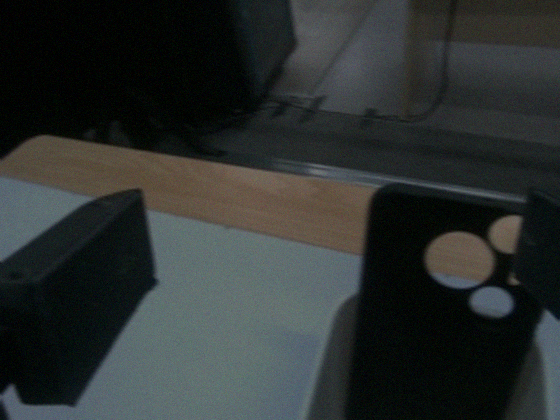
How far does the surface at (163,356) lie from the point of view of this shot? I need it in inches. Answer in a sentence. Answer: The camera is separated from the surface at (163,356) by 11.5 in.
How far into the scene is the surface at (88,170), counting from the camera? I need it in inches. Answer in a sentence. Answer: The surface at (88,170) is at a depth of 20.0 in.
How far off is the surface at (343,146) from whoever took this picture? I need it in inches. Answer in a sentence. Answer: The distance between the lens and the surface at (343,146) is 56.8 in.
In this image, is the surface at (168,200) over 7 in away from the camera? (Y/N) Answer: Y
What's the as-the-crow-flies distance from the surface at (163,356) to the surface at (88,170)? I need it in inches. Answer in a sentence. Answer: The distance separating the surface at (163,356) and the surface at (88,170) is roughly 12.3 in.
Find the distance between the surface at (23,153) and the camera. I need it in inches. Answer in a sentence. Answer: Relative to the camera, the surface at (23,153) sits at a depth of 22.1 in.
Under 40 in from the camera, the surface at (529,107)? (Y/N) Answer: N
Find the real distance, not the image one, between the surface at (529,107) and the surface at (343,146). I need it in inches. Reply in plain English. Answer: Straight-line distance, the surface at (529,107) to the surface at (343,146): 29.1 in.
